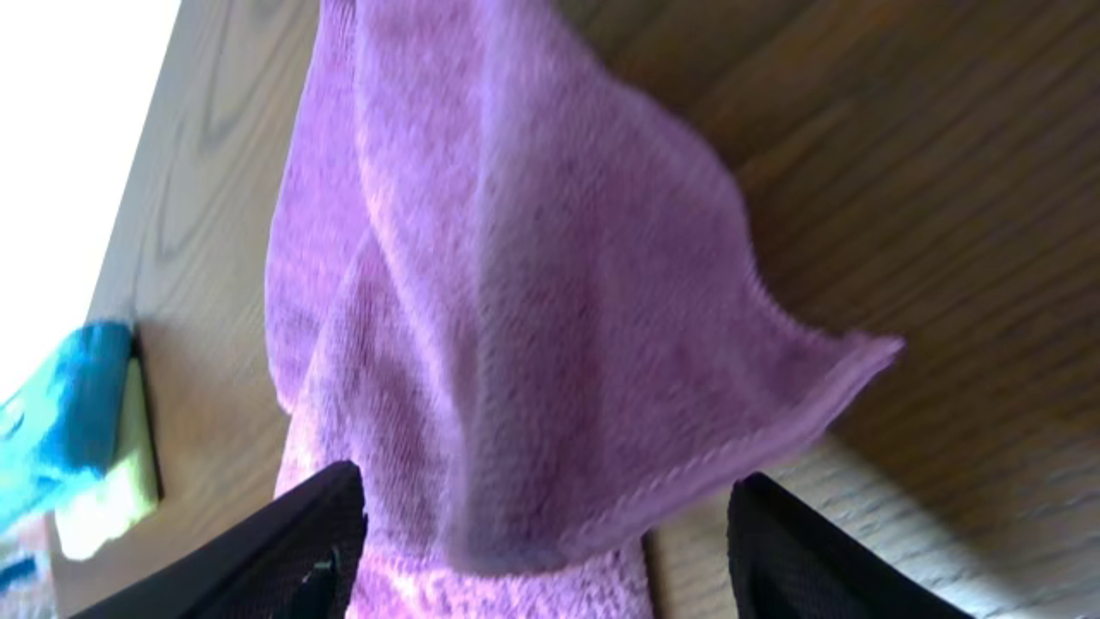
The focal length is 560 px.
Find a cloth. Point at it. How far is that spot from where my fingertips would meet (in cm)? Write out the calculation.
Where the fingertips would meet: at (543, 512), depth ≈ 9.5 cm
Cloth: at (59, 415), depth ≈ 37.0 cm
Forward = object depth - fingertip depth = 37.0 - 9.5 = 27.5 cm
Right of the fingertips ≈ -32.6 cm
Down from the fingertips ≈ 3.8 cm
Distance = √(forward² + right² + down²) = √(27.5² + (-32.6)² + 3.8²) = 42.8 cm
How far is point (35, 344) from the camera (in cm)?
58.6
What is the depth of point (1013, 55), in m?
0.093
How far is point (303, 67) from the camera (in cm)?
25.0
